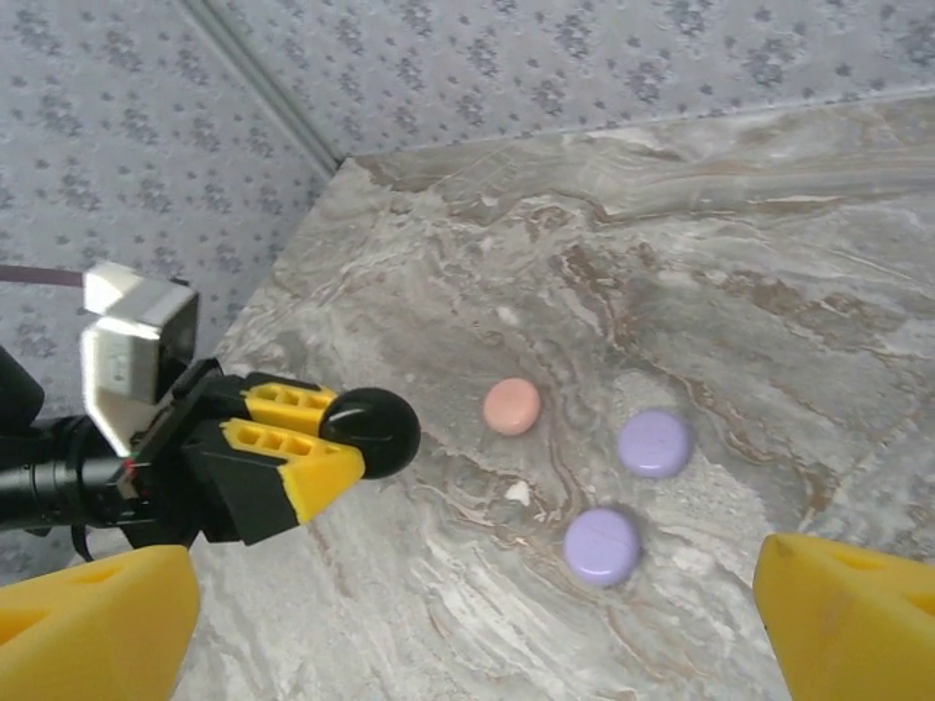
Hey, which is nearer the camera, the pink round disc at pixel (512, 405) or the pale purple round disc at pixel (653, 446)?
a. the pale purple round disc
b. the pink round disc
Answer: a
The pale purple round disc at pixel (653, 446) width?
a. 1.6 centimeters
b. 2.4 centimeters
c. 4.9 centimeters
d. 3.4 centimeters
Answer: c
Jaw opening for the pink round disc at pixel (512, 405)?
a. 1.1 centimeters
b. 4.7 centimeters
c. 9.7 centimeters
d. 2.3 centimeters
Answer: b
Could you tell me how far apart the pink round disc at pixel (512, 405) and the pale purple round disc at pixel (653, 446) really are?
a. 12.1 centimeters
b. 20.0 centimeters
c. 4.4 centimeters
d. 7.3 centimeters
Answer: a
